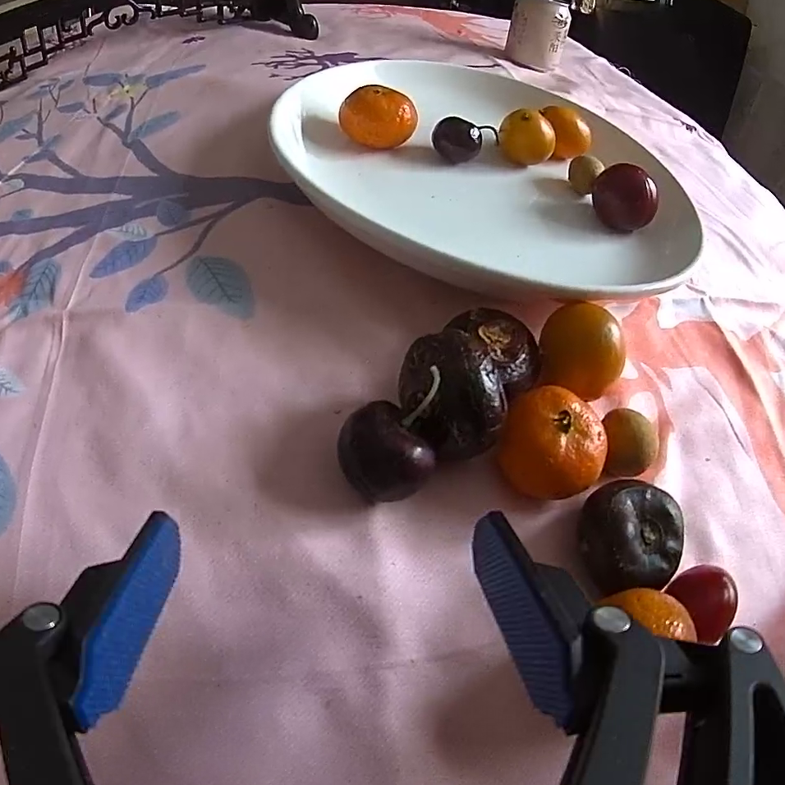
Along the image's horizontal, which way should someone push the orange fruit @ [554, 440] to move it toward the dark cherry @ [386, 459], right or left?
Left

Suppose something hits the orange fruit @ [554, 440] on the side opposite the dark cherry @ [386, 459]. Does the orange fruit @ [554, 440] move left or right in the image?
Left

